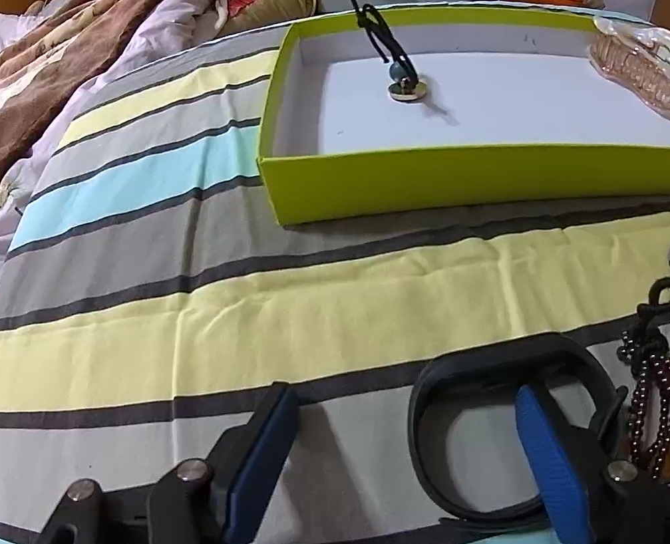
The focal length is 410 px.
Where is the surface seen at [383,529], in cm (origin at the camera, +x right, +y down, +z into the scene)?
(1.1, 7.3, 9.9)

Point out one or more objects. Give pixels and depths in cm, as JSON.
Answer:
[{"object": "brown blanket", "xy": [99, 23], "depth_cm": 67.7}]

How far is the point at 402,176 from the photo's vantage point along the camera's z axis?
0.144m

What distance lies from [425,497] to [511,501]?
2.5 cm

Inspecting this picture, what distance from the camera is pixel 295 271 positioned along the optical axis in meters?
0.154

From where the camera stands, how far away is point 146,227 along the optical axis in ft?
0.604

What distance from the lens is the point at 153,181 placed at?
0.205 metres

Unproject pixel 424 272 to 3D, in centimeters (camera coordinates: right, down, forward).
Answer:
(3.2, 0.0, 14.5)

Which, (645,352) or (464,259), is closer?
(645,352)

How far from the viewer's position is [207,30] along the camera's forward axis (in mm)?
658

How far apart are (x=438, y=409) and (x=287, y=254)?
8.1cm

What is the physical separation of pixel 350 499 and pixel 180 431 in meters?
0.061

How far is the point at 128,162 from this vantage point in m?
0.222

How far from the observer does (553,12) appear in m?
0.209

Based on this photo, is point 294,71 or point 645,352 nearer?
point 645,352

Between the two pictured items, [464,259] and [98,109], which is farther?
[98,109]

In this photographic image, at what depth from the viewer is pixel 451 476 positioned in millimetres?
104

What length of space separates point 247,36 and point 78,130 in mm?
160
